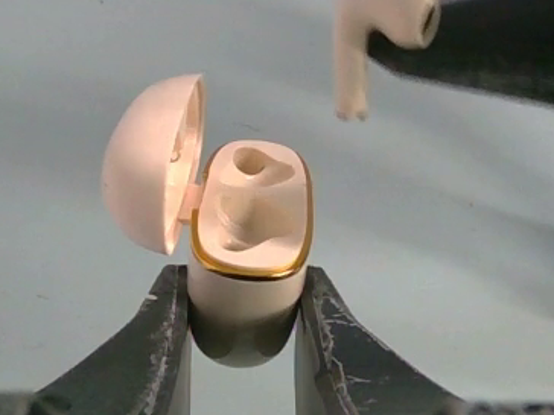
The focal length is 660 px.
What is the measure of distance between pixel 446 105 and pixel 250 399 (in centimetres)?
58.5

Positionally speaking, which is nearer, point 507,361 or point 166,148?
point 166,148

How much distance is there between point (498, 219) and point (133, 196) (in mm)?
508

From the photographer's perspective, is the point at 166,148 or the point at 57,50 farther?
the point at 57,50

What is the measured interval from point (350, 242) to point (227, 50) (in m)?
0.253

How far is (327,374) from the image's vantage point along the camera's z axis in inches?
3.42

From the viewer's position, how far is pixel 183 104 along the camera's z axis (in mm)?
122

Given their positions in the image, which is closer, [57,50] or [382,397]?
[382,397]

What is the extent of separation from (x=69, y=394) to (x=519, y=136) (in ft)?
2.045

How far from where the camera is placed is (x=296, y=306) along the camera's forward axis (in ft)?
0.390

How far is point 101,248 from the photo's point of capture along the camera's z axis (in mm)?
512

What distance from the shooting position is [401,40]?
121 millimetres

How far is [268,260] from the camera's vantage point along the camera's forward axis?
11.5 centimetres

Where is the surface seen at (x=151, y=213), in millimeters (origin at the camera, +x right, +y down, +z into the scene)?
(-22, 1, 113)

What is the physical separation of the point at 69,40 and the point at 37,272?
275 mm

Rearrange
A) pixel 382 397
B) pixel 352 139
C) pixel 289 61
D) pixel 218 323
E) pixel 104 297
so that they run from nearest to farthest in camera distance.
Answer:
1. pixel 382 397
2. pixel 218 323
3. pixel 104 297
4. pixel 352 139
5. pixel 289 61

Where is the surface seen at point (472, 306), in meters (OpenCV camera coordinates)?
(0.152, 0.077, 0.517)

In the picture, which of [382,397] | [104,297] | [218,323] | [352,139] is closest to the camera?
[382,397]

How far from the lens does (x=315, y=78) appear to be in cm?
65.5

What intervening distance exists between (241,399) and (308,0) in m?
0.686

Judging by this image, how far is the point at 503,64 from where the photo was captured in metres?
0.122

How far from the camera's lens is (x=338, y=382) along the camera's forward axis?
0.083 m

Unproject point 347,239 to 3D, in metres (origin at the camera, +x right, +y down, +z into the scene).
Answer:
(0.058, 0.026, 0.543)
